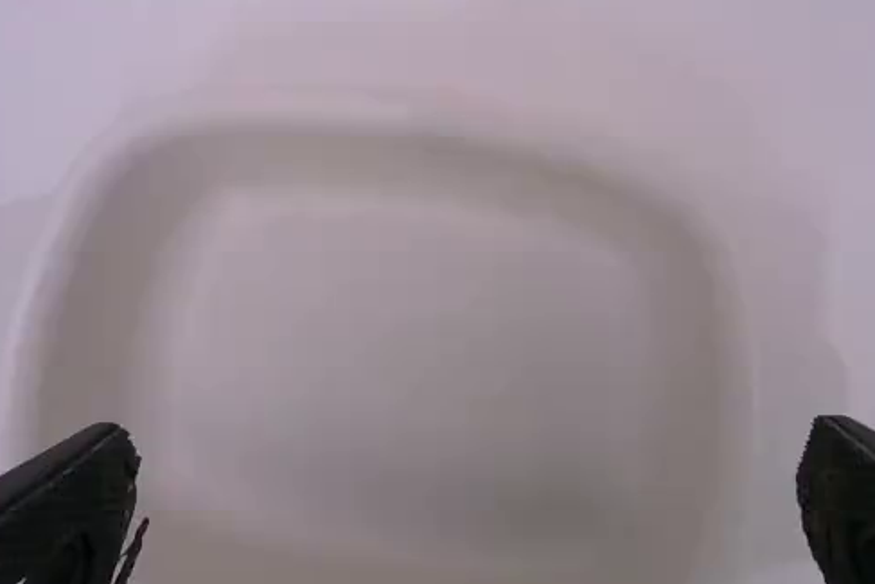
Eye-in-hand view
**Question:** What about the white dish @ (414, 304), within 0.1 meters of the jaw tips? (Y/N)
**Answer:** N

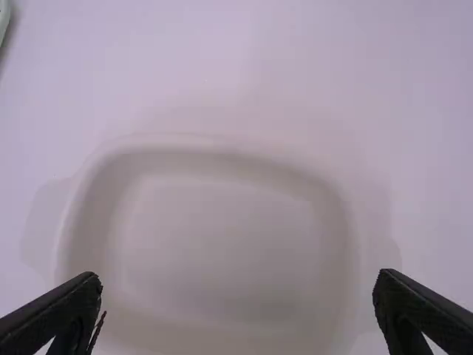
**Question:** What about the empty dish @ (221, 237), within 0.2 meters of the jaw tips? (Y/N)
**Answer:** Y

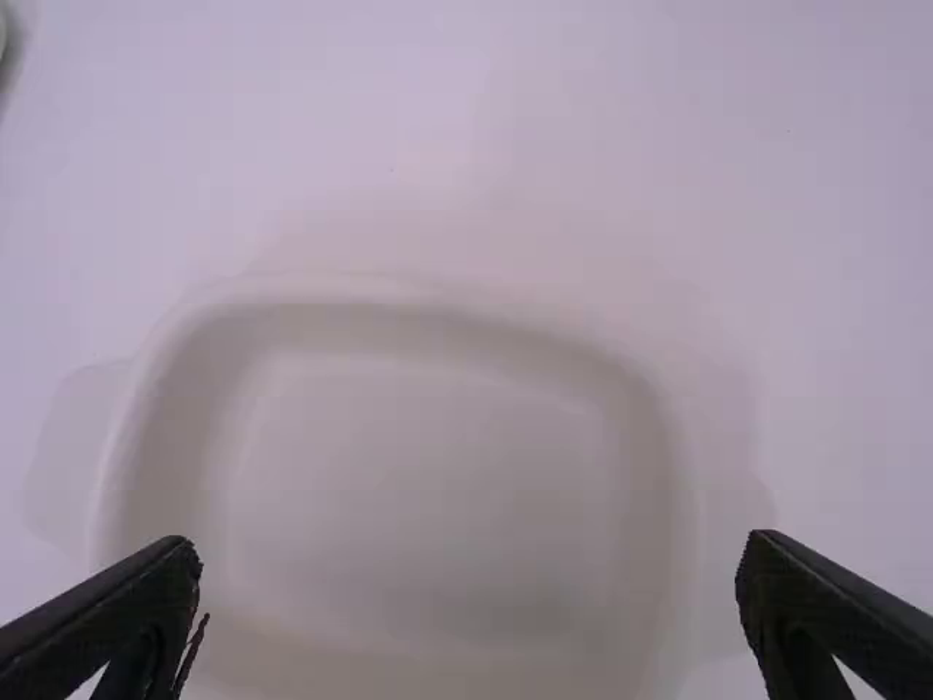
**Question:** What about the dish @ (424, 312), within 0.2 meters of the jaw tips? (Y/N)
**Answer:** Y

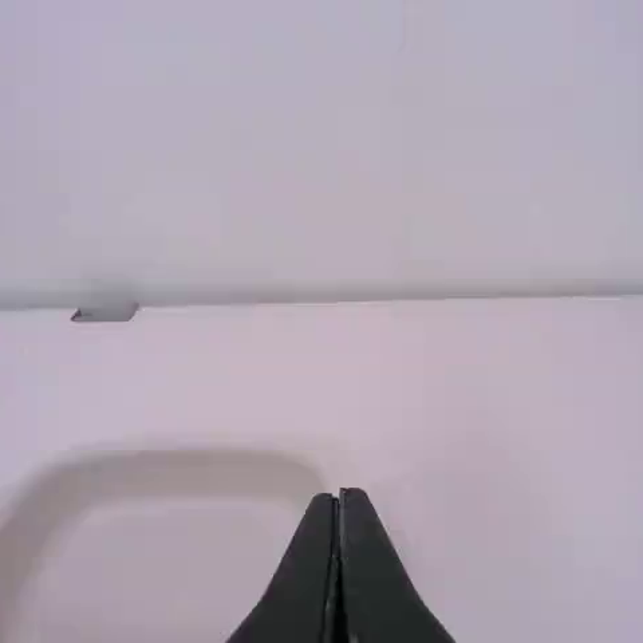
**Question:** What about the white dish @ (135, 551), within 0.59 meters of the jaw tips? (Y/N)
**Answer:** Y

